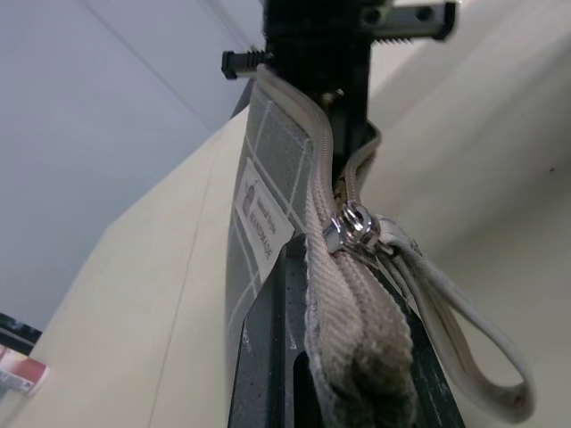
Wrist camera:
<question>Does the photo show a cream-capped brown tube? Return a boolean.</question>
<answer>false</answer>
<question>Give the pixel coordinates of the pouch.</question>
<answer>x=268, y=169</answer>
